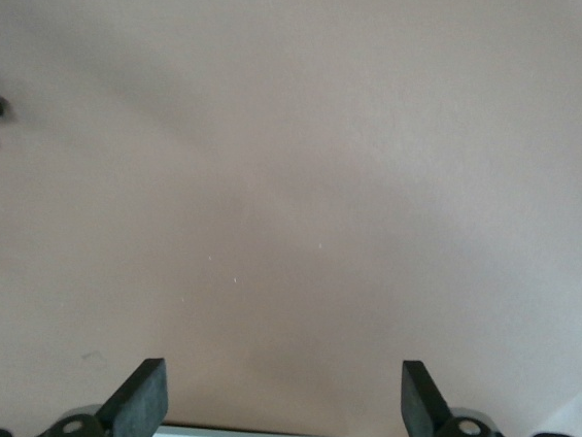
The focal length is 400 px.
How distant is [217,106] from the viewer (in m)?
0.353

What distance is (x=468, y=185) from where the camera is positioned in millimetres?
401

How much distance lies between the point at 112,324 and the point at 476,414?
1.598 ft

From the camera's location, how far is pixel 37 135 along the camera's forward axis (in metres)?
0.350

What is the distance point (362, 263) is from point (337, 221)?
0.058m

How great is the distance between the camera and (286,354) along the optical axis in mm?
464

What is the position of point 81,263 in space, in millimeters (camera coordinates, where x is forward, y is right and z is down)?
(398, -205, 44)

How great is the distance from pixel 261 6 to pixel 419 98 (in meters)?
0.159

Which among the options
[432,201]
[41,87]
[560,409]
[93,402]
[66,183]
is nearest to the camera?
[41,87]

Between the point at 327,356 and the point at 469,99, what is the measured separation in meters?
0.319

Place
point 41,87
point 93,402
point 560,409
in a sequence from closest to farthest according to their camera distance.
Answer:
1. point 41,87
2. point 93,402
3. point 560,409

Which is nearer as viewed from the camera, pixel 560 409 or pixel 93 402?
pixel 93 402

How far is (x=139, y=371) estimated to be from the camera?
0.455ft

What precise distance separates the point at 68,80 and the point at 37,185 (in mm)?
98

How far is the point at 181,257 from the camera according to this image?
1.327 feet

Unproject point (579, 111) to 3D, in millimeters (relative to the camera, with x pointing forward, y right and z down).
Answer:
(381, 285, -105)

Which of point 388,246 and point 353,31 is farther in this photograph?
point 388,246

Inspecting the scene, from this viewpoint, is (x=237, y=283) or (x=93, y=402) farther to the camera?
(x=93, y=402)

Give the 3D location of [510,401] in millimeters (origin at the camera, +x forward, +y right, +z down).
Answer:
(531, 306, 255)

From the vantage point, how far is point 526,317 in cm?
47.5

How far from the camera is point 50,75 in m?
0.333

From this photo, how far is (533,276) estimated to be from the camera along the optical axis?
0.452 metres

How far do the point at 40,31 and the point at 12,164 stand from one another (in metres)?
0.115
